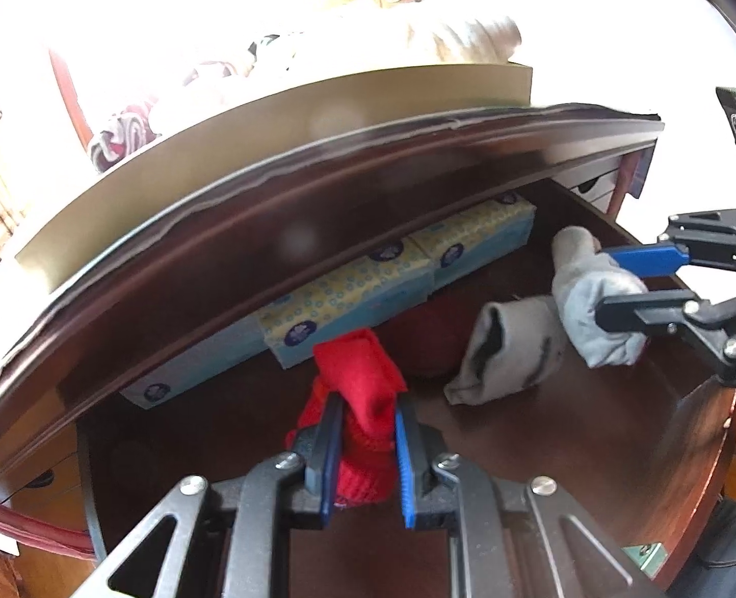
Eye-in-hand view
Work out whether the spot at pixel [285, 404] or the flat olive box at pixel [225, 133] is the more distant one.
The spot at pixel [285, 404]
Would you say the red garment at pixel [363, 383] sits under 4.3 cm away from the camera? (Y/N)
N
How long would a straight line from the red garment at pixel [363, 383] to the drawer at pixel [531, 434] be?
14.6 cm
